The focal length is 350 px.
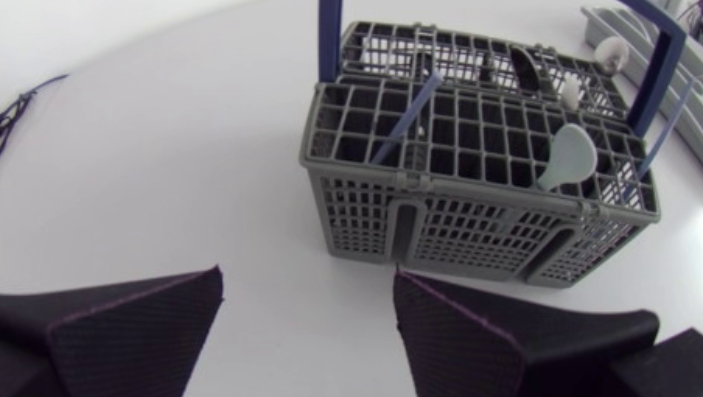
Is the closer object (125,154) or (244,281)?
(244,281)

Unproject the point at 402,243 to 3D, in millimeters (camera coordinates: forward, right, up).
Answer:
(247, 36, -32)

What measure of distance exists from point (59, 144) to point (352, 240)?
0.443 m

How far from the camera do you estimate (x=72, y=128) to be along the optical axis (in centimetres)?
38.5

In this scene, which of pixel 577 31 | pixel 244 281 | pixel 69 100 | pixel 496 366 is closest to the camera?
pixel 496 366

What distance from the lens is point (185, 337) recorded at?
0.083m

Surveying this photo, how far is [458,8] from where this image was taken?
495 mm

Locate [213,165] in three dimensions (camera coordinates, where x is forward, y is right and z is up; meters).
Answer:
(0.332, -0.137, 0.032)

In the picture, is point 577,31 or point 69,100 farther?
point 577,31

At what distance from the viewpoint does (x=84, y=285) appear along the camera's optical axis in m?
0.260

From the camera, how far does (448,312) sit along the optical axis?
0.070m

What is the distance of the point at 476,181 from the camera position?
170 mm

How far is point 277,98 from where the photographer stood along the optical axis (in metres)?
0.383

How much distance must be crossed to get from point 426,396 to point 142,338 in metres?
0.069

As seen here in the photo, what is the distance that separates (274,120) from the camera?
362mm

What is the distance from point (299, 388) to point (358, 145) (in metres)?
0.171

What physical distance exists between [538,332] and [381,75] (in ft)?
0.620
